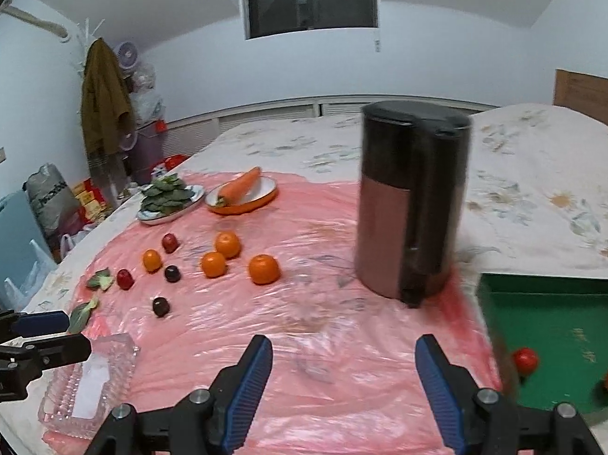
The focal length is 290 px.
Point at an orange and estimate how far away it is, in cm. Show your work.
Pixel: (264, 270)
Edge pixels: (249, 274), (278, 264)
Size in pixels = sqrt((278 - 249)^2 + (274 - 264)^2) = 31 px
True size ≈ 4.2 cm
Distance = focal length * true size / size in pixels = 290 * 4.2 / 31 = 39.3 cm
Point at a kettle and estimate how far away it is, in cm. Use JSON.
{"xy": [415, 144], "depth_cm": 25.3}
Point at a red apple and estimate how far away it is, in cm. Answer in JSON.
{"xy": [526, 358], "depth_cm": 23.6}
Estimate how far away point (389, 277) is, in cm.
36.7
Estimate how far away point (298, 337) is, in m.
0.309
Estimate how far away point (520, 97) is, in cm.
155.3
